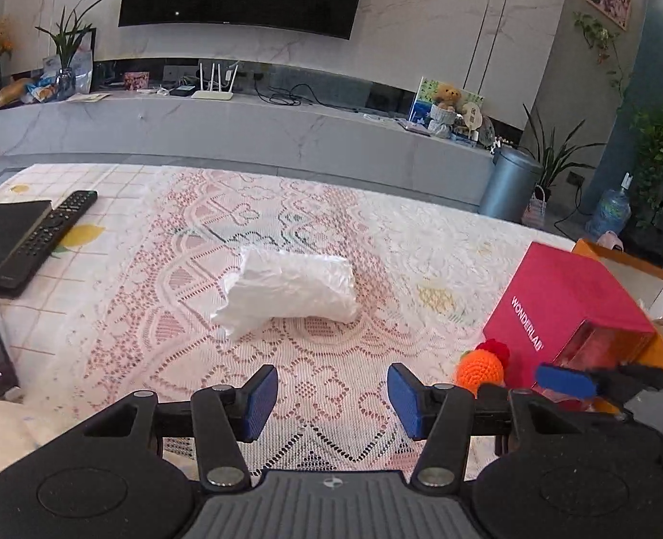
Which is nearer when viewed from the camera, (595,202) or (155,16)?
(155,16)

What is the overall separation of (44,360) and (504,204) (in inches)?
74.94

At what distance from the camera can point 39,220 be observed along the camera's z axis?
0.351 meters

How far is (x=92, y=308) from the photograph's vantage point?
10.94 inches

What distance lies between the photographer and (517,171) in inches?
62.27

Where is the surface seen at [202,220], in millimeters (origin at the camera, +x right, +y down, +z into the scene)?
(-161, -62, 428)

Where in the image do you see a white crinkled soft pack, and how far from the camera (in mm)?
[290,288], 283 mm

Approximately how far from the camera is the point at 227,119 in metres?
1.552

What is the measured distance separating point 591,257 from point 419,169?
1.527 metres

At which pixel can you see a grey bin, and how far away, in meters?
(508,182), 1.632 meters

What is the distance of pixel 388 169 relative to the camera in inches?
69.50

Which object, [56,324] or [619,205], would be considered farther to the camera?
[619,205]

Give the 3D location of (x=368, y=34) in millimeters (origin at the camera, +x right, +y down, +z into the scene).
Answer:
(190, -1212, 1565)

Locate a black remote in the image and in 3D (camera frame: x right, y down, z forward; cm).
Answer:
(42,239), at (-33.8, -4.0, 31.9)

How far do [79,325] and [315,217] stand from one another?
32.5 centimetres

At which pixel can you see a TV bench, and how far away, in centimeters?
(235, 124), 157.0 centimeters

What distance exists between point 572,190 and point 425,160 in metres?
1.330

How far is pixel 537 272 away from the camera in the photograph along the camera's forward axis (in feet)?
0.954

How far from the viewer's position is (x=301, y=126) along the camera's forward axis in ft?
5.286

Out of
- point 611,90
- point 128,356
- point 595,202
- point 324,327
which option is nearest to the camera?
point 128,356

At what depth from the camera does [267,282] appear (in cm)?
27.6
